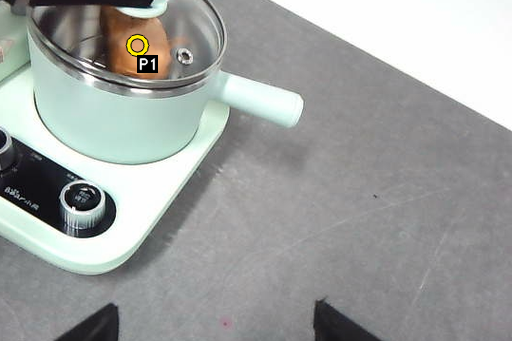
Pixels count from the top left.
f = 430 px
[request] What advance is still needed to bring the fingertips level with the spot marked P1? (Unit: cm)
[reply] 26.6 cm
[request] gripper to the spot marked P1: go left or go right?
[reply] left
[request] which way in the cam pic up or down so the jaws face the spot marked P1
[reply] up
